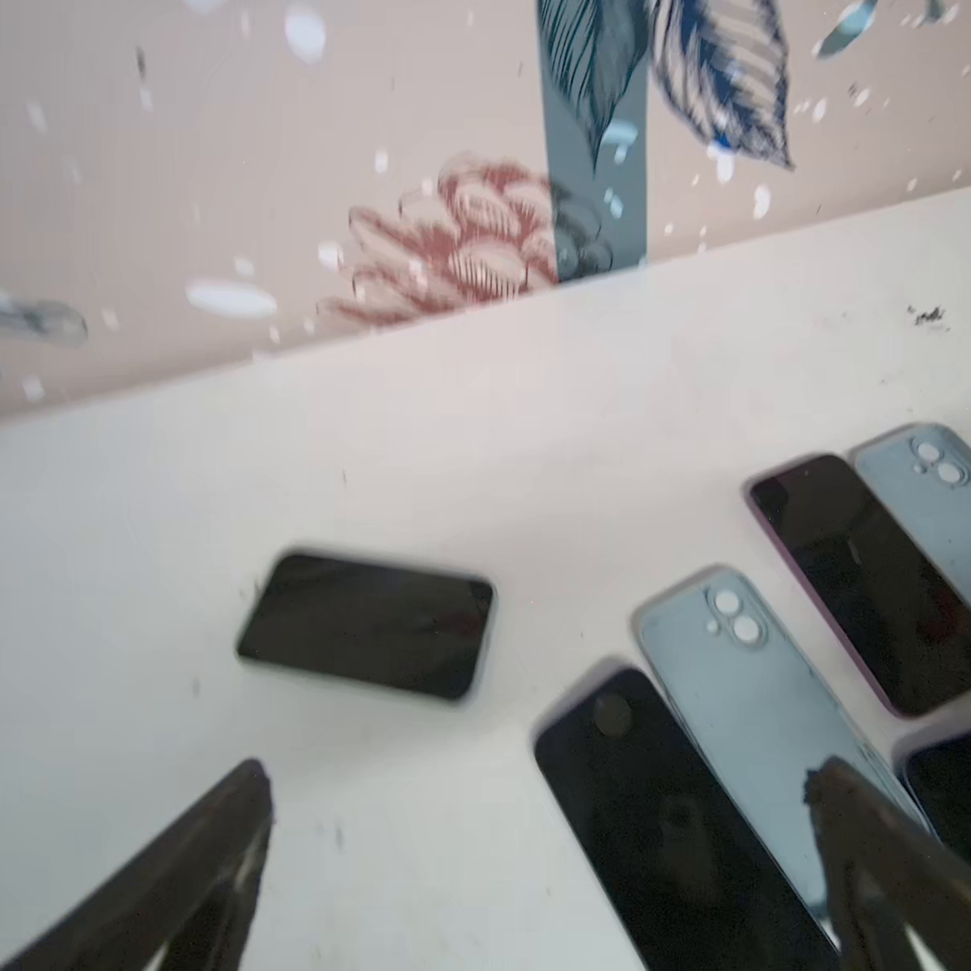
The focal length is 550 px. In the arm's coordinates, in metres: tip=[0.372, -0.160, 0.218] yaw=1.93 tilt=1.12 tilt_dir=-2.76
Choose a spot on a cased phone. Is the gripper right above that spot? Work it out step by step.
Cased phone: pixel (365, 625)
Spot straight below the gripper: (563, 870)
Offset right in the picture ≈ -0.115 m
Offset up in the picture ≈ 0.115 m
Picture right, in the arm's axes = (cos(yaw), sin(yaw)) = (cos(1.93), sin(1.93)) = (-0.352, 0.936)
Picture up, in the arm's axes = (-sin(yaw), cos(yaw)) = (-0.936, -0.352)
Move = offset right × picture right + offset up × picture up = -0.115 × (-0.352, 0.936) + 0.115 × (-0.936, -0.352) = (-0.067, -0.148) m
New position = tip + move = (0.372, -0.160) + (-0.067, -0.148) = (0.305, -0.308) m
Distance to move = √((-0.067)² + (-0.148)²) = 0.162 m
Lined up (within 0.02 m)? 0.162 ≥ 0.02, so no
